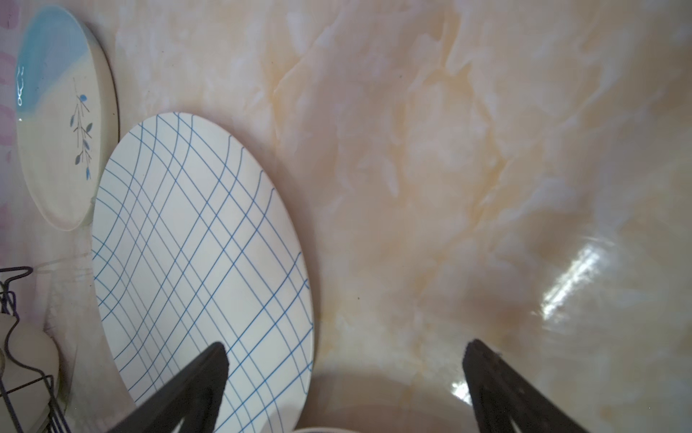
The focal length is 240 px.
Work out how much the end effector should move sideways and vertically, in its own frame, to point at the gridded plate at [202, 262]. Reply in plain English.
In the gripper frame, pointing the fingers straight at the gridded plate at [202, 262] calls for a shift of 10.5 centimeters to the left and 2.2 centimeters down.
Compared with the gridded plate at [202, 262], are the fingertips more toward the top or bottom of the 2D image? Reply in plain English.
The fingertips are closer to the bottom edge than the gridded plate at [202, 262].
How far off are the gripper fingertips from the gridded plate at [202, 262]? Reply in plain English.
The Euclidean distance from the gripper fingertips to the gridded plate at [202, 262] is 13.8 centimeters.
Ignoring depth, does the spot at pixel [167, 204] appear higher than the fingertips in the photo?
Yes.
